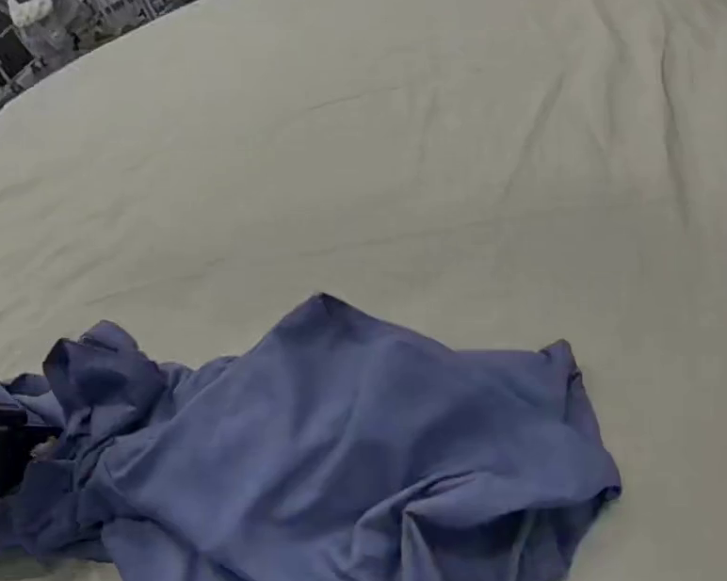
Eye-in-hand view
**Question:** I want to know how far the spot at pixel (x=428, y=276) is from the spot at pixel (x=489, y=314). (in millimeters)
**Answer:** 50

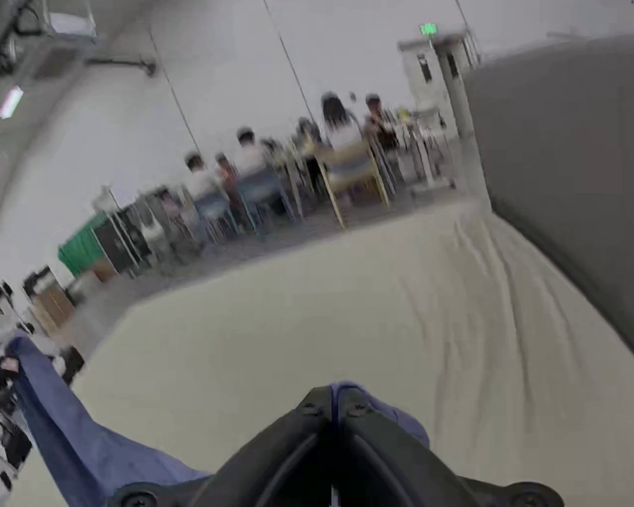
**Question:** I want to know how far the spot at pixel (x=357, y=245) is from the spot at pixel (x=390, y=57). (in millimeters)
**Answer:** 5306

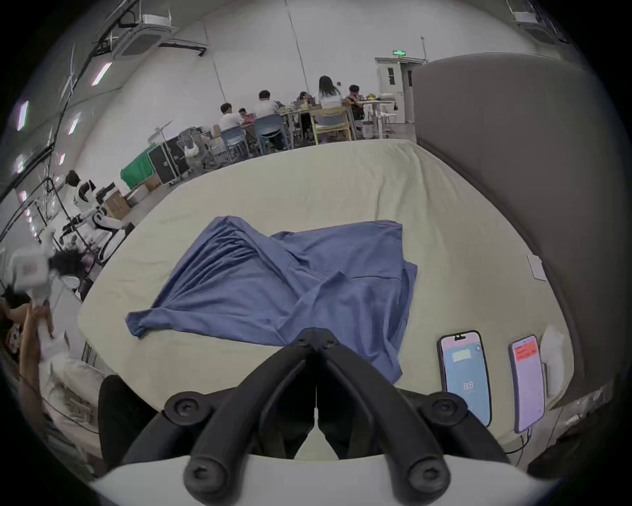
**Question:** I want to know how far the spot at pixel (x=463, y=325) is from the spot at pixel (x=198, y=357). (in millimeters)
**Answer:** 462

